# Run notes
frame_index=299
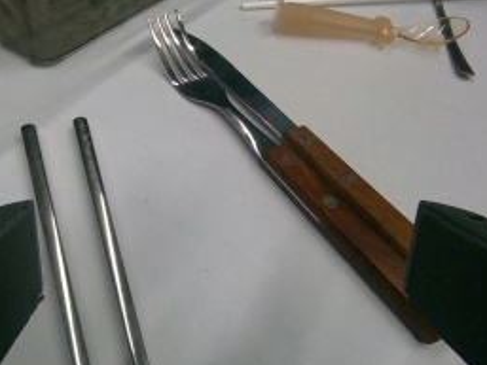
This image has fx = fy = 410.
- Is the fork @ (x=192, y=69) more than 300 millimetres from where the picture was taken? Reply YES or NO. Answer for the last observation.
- NO.
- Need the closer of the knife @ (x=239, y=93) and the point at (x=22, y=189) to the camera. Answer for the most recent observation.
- The point at (x=22, y=189).
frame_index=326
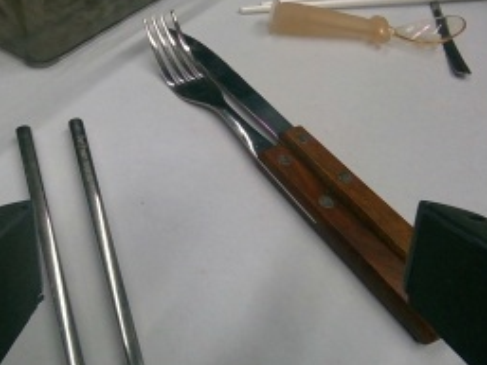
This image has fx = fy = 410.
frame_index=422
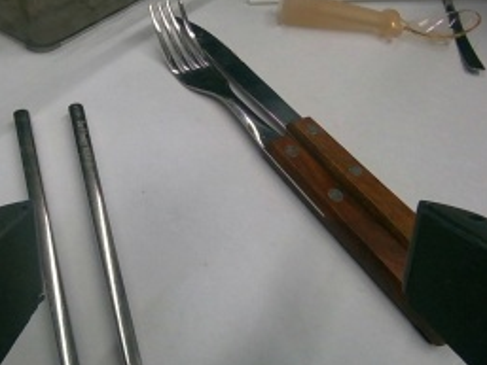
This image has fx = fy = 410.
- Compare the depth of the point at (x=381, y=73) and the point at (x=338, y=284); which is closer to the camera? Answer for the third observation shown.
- The point at (x=338, y=284).
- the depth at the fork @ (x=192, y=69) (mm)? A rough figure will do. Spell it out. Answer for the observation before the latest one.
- Two hundred thirty millimetres.
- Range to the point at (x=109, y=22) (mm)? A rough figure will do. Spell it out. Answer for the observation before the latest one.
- Two hundred forty-one millimetres.
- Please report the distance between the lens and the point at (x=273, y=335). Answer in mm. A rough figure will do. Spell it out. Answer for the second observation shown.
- One hundred forty-four millimetres.
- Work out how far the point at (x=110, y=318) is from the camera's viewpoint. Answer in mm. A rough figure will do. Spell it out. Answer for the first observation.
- One hundred thirty-five millimetres.
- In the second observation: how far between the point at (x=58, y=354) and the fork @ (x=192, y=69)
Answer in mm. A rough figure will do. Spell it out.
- One hundred sixty-three millimetres.
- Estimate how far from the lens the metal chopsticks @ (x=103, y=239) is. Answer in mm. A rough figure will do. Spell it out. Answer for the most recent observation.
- One hundred forty-two millimetres.
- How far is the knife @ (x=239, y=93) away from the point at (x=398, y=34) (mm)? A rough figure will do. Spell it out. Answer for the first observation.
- One hundred forty-five millimetres.
